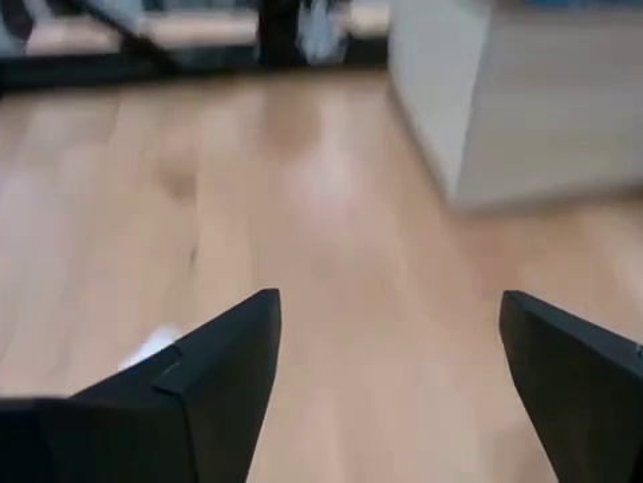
Tell me the depth offset from the surface at <406, 369> to the surface at <157, 24>. Measure in centimetres. Reply in plain English.

The surface at <157, 24> is farther by 37.0 centimeters.

What's the z-distance of the surface at <271, 179> from the camera in centimetres? Reply in plain English.

About 48.4 centimeters.

how much farther is the surface at <46, 99> compared to the surface at <338, 302>
Measure in centimetres. Reply in plain English.

Around 20.9 centimeters deeper.

The surface at <323, 40> is it farther from camera than the surface at <575, 460>? Write 1 for yes and 0 for no.

1

Q: distance between the surface at <338, 302> and the surface at <157, 24> in centimetres? Reply in plain English.

Approximately 58.6 centimeters.

